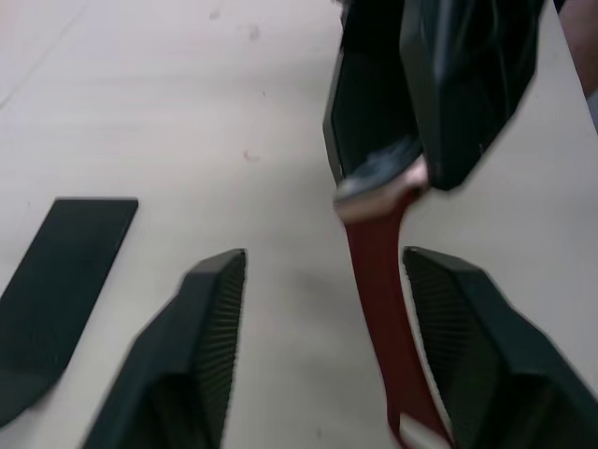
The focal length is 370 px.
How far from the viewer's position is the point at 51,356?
0.181 m

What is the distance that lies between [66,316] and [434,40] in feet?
0.692

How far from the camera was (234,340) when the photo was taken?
0.264ft

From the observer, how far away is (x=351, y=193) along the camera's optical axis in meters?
0.097

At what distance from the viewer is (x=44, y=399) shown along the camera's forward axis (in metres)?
0.175

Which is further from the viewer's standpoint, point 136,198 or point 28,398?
point 136,198

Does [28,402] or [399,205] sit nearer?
[399,205]

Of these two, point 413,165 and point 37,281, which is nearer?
point 413,165

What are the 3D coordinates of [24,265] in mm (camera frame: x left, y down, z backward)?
(164, 24, -218)

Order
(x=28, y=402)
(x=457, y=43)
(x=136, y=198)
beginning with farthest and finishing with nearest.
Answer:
(x=136, y=198) → (x=28, y=402) → (x=457, y=43)

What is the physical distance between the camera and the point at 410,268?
8.9 centimetres

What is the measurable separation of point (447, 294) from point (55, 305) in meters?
0.206

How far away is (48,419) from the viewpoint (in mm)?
168

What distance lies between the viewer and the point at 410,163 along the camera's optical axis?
3.12 inches

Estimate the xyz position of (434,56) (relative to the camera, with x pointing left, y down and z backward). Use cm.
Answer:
(-2.5, -3.1, -6.8)

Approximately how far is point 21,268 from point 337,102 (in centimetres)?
21.5

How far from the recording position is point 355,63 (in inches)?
4.52

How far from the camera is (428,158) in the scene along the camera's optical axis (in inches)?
2.93

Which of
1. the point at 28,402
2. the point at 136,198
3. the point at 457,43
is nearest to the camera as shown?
the point at 457,43

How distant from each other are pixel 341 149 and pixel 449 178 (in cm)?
4.2

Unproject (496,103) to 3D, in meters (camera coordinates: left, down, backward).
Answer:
(-0.039, -0.024, -0.073)

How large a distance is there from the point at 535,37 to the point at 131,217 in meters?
0.218
